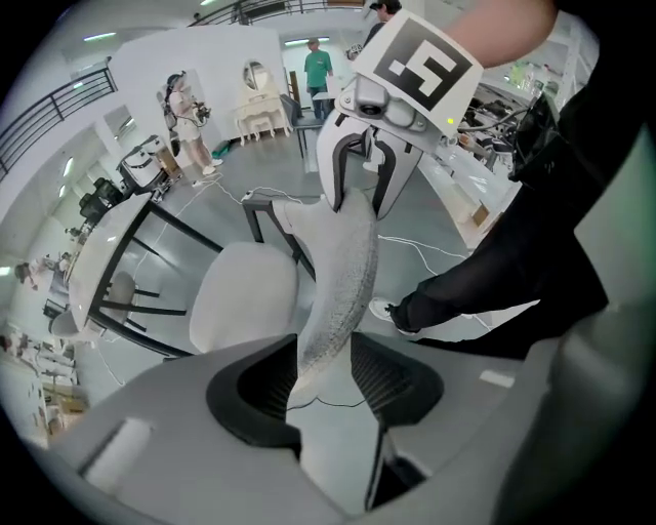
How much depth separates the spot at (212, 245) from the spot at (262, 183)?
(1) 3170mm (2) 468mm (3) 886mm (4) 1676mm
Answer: (3)
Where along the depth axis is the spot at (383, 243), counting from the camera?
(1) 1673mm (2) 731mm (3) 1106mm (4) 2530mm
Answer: (3)
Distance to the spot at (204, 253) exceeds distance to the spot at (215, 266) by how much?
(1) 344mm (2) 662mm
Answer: (2)
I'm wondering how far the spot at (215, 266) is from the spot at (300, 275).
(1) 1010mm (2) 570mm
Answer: (2)
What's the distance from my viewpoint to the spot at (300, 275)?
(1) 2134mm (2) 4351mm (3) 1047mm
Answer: (3)
